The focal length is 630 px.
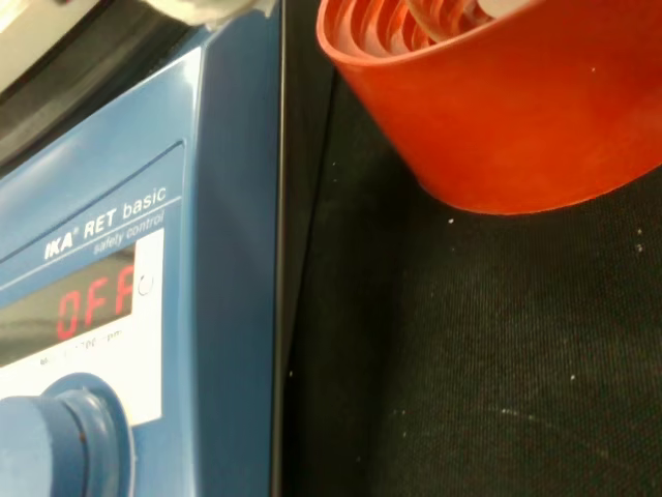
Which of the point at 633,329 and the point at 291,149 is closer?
the point at 633,329

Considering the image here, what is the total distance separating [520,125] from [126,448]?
99 millimetres

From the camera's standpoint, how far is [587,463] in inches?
4.20

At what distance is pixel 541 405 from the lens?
0.117m

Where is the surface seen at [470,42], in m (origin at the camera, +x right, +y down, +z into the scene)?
(0.025, -0.038, 0.116)

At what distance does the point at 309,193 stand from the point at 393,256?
0.129 feet

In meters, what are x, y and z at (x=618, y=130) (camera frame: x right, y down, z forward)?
(0.057, -0.024, 0.128)

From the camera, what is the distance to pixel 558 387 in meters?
0.118

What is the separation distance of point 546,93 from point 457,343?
5.4 centimetres

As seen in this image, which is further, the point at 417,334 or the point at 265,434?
the point at 417,334

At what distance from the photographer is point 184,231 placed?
0.129 meters

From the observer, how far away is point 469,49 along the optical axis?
11.7 centimetres

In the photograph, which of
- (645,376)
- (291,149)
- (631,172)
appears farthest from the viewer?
(291,149)

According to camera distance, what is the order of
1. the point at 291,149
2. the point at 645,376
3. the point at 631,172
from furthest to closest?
the point at 291,149, the point at 631,172, the point at 645,376

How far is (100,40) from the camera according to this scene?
0.579 ft

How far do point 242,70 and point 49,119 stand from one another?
0.207 feet

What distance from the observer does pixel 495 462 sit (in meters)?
0.116

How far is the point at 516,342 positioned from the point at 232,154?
2.94 inches

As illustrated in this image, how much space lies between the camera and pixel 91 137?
15.8 cm

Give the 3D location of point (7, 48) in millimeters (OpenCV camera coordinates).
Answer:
(-86, -53, 169)

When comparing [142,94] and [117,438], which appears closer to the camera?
[117,438]

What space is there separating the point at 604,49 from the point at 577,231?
3.8cm

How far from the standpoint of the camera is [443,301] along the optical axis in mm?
145
